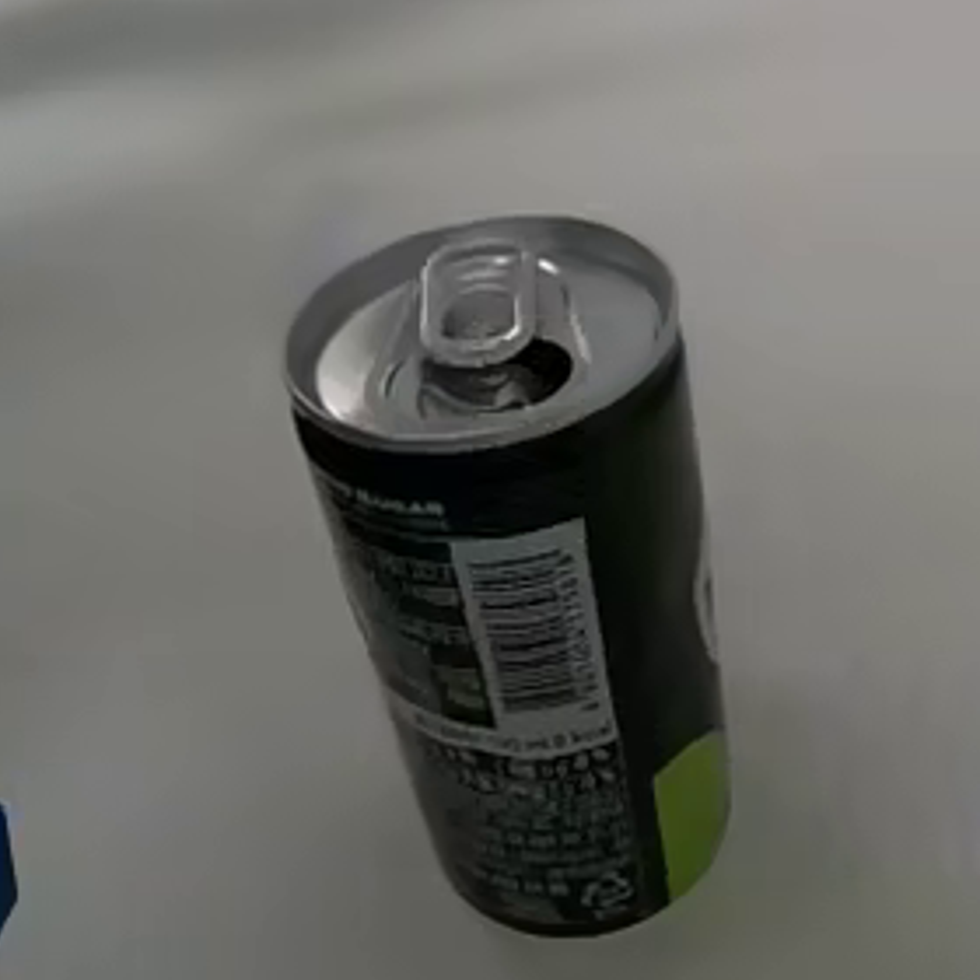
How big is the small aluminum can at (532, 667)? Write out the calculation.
True size ≈ 11.1 cm
Endpoints: (465, 228), (573, 934)
Size in the image = √((573 - 465)² + (934 - 228)²) = 714 px
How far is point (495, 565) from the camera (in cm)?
17.1
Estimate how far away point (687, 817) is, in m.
0.213
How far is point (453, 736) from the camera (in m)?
0.194
